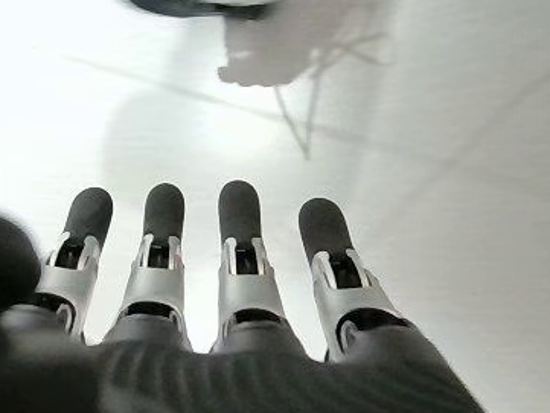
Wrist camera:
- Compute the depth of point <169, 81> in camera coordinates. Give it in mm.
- It's about 511 millimetres away.
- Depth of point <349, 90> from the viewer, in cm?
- I'd estimate 52.0 centimetres.
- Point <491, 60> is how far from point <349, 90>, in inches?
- About 5.1 inches apart.
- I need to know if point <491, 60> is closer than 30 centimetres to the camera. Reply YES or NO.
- NO
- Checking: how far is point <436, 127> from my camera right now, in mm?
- Estimated at 526 millimetres.
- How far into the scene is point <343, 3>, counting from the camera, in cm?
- Somewhere near 48.6 centimetres.
